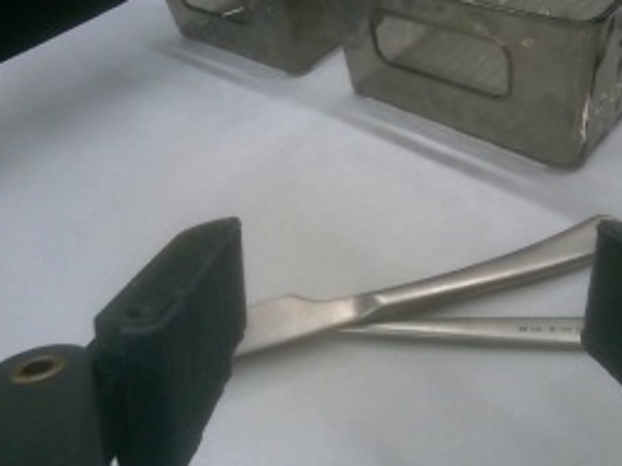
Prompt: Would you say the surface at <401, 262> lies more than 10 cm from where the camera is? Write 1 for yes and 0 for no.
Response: 1

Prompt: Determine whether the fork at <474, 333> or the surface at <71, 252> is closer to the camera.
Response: fork at <474, 333>

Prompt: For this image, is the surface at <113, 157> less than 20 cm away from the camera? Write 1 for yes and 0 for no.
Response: 0

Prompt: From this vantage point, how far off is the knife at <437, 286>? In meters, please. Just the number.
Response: 0.209

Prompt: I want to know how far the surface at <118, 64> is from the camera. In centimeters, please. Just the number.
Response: 43.7

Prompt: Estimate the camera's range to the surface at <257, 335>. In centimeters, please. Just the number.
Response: 21.7

